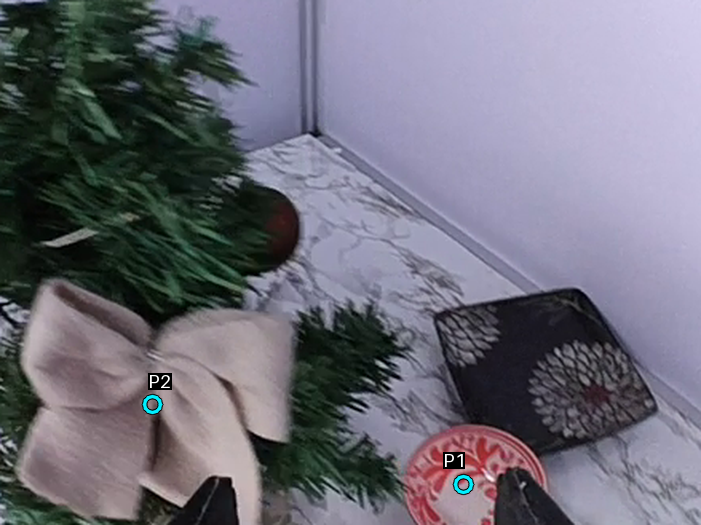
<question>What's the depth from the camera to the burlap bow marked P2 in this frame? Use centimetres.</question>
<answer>~17 centimetres</answer>
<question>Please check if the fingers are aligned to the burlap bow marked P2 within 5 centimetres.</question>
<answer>No</answer>
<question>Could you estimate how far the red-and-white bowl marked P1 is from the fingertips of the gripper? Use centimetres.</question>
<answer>~38 centimetres</answer>
